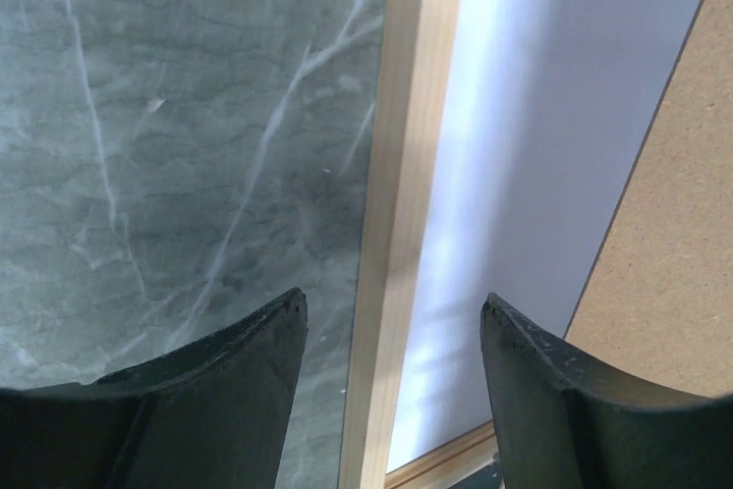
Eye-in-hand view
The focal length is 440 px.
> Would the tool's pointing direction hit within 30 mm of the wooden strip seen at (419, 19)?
no
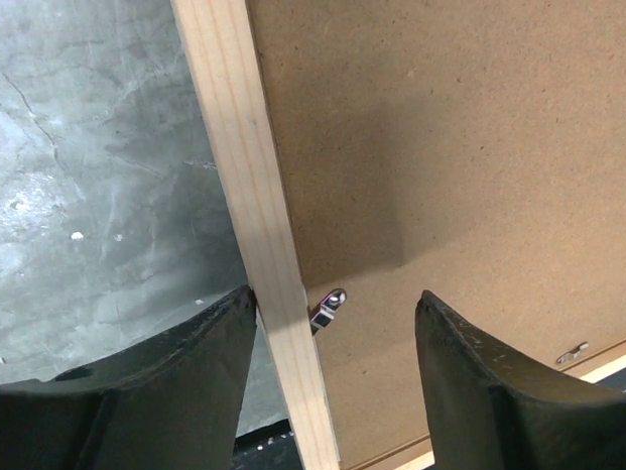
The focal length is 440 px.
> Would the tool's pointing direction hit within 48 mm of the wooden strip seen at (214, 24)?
no
